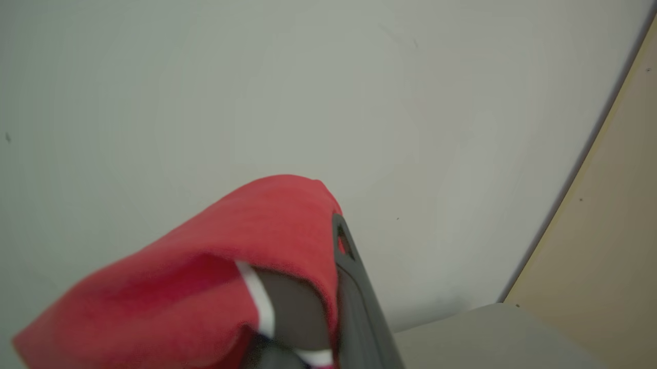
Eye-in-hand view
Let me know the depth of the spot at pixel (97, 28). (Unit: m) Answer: About 0.210 metres.
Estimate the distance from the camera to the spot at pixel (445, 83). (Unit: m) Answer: About 0.418 metres.
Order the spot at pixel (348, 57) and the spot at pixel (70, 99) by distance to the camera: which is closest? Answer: The spot at pixel (70, 99).
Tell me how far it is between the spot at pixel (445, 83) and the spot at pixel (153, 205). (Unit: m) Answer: About 0.472 metres.
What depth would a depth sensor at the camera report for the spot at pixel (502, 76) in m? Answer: About 0.453 metres.
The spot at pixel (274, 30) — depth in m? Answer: About 0.263 metres.
